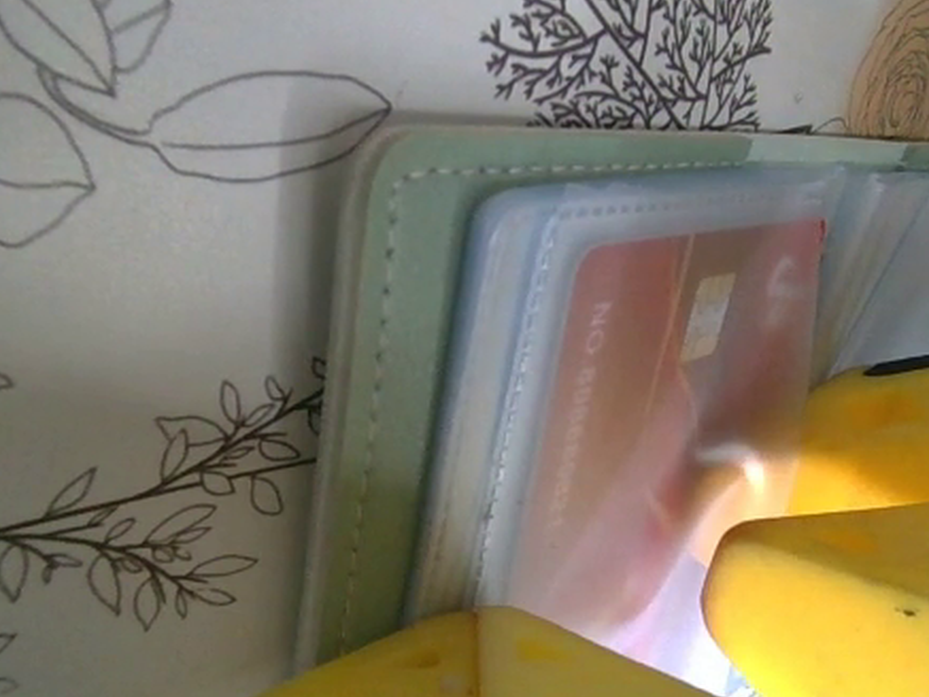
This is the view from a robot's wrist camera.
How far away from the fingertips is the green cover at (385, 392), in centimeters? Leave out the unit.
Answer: 3.6
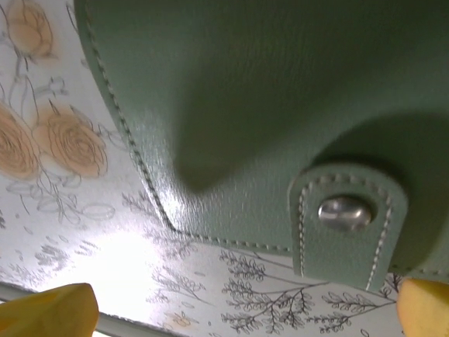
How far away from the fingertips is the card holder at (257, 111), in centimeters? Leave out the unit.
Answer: 6.0
